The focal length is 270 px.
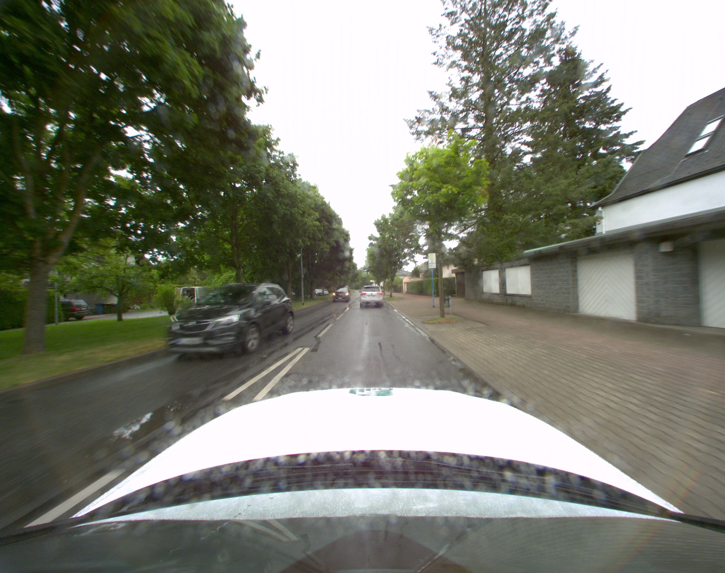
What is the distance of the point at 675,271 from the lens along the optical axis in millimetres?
6836

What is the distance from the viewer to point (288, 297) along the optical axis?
9135mm

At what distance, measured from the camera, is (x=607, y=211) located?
14891 mm

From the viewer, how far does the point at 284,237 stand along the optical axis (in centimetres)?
1957

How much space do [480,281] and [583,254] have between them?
845 centimetres

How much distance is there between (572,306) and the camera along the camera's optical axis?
9.91m

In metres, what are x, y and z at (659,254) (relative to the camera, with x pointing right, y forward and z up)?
(7.54, 7.01, 0.77)

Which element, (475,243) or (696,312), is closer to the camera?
(696,312)

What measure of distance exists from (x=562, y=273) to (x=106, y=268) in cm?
2248

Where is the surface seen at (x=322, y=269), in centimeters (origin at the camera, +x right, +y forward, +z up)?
(-596, 3585, 209)

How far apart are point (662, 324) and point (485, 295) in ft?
34.2

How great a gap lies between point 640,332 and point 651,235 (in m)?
2.66

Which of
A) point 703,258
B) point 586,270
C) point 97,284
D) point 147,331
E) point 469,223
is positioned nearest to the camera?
point 703,258

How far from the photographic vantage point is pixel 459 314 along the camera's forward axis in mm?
12377

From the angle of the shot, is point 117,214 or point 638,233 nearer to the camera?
point 638,233

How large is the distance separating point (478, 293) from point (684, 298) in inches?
461

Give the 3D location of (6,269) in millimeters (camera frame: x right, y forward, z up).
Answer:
(-8426, 6334, 352)

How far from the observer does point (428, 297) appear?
27.9 metres

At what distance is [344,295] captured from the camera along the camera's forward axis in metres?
29.6

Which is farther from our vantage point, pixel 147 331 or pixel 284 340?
pixel 147 331

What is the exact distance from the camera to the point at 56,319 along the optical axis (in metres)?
19.7

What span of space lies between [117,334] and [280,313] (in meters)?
7.32

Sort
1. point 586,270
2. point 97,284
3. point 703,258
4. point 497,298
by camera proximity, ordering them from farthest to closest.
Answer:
point 97,284 → point 497,298 → point 586,270 → point 703,258
